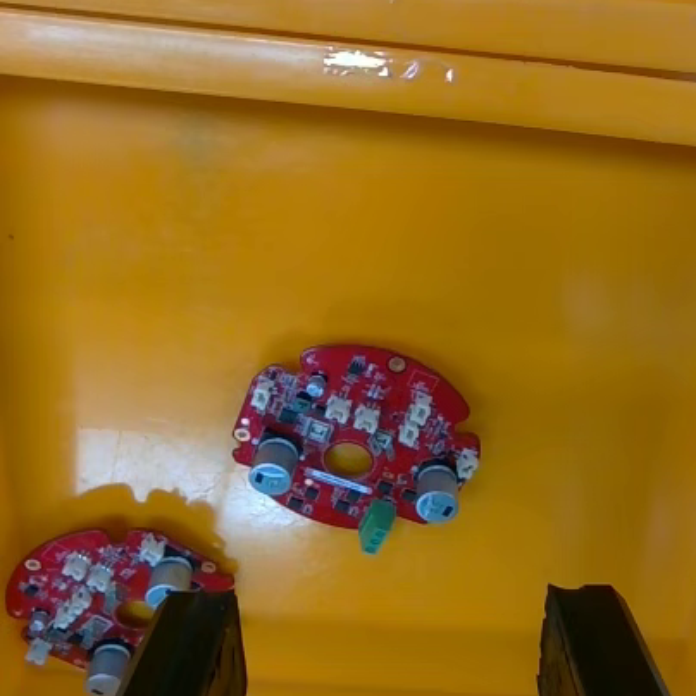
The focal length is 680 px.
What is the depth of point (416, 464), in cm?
25.8
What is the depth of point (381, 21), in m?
0.154
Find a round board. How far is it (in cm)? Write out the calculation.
Location: (354, 431)
Endpoints: (252, 383), (458, 490)
Size in pixels = √((458 − 252)² + (490 − 383)²) = 232 px
Physical size ≈ 8.6 cm
Distance from the camera = focal length × physical size / size in pixels = 680 × 8.6 / 232 = 25.2 cm
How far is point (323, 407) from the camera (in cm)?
25.0
